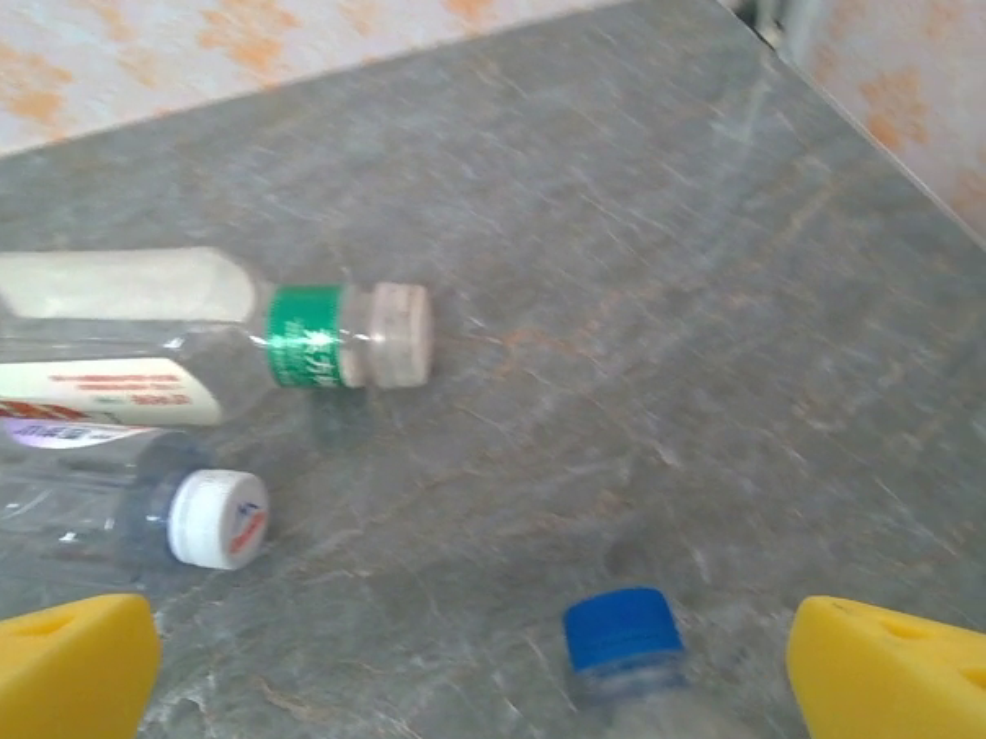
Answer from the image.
[request] If a printer prints this photo starting from its bottom edge, which of the green label at (306, 310) or the blue-capped bottle at (650, 730) gets printed first?
[reply] the blue-capped bottle
[request] If you cut the photo vertically between the green label at (306, 310) and the white label at (95, 390), would the white label at (95, 390) be on the right-hand piece?
[reply] no
[request] Suppose the white label at (95, 390) and the green label at (306, 310) swapped spots. In the image, which side of the green label at (306, 310) would the white label at (95, 390) then be on: left or right?
[reply] right
